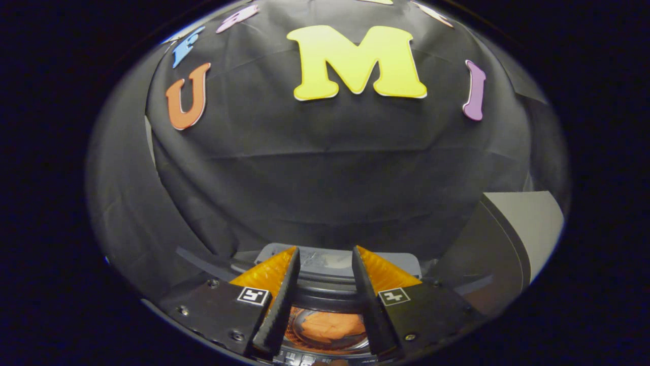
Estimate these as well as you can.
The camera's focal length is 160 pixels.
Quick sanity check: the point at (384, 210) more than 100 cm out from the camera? No.
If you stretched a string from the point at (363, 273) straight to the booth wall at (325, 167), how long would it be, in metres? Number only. 0.425
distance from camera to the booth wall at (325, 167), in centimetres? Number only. 50.1
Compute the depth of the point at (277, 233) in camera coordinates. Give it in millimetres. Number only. 706
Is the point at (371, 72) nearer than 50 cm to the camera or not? Yes.
